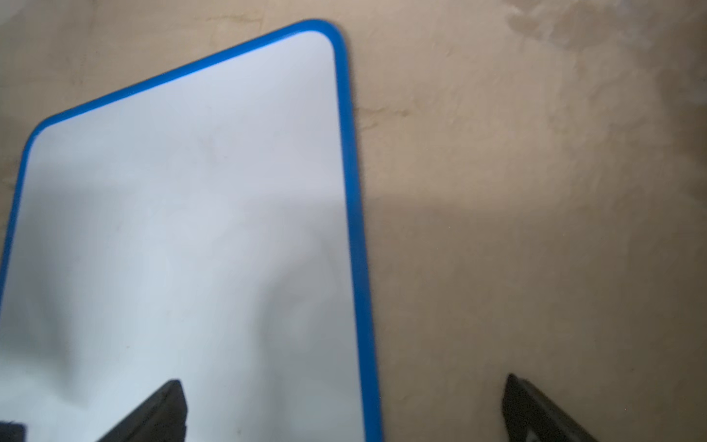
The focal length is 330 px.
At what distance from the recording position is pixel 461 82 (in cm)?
13.0

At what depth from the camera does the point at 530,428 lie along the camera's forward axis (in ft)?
0.279

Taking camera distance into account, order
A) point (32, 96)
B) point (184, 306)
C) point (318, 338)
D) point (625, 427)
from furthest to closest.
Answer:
point (32, 96)
point (184, 306)
point (318, 338)
point (625, 427)

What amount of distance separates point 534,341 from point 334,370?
68mm

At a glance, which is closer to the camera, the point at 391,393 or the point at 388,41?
the point at 391,393

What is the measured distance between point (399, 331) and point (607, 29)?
12.5cm

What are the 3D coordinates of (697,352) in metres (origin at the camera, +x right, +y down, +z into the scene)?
(0.095, 0.034, 0.092)

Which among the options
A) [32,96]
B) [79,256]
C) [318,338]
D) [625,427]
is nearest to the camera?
[625,427]

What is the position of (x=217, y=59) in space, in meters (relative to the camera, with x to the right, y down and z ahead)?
(-0.073, -0.081, 0.174)

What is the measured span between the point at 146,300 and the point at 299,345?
0.080 meters

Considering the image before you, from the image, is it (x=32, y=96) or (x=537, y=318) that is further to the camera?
(x=32, y=96)

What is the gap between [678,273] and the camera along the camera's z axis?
0.097m

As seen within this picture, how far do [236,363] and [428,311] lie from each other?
7.9cm

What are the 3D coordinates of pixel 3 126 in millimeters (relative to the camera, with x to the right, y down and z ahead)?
(-247, -62, 224)

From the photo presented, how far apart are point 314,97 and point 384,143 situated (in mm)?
41

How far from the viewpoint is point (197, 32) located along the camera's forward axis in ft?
0.605

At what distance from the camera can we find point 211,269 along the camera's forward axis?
0.145 metres

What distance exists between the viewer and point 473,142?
0.124 metres

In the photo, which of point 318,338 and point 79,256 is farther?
point 79,256

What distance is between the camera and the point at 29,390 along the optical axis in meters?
0.161

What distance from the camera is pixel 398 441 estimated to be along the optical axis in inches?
4.31

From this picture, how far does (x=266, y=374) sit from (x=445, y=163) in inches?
4.05

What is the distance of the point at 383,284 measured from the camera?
122 millimetres
